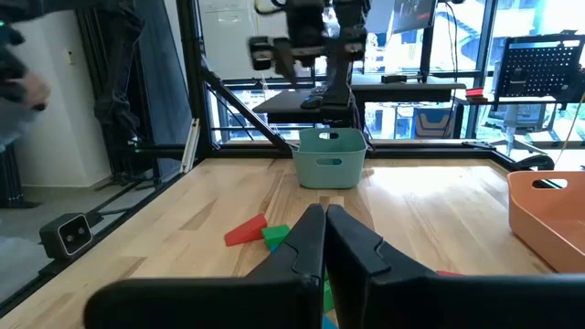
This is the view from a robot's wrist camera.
Q: Is moving up or moving down in the wrist cam view what aims the gripper at the red block located at (247, 233)? Format: JSON
A: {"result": "down"}
Q: Find which of the teal bin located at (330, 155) and the green block located at (275, 233) is closer to the robot's fingertips. Format: JSON
A: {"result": "green block"}
Q: Tell me how much farther the gripper must advance to line up with the red block located at (247, 233). In inches, please. A rough figure will do. Format: JSON
A: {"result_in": 11}
Q: Side of the red block located at (247, 233) with respect to the end effector: left or right? Format: JSON
A: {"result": "left"}
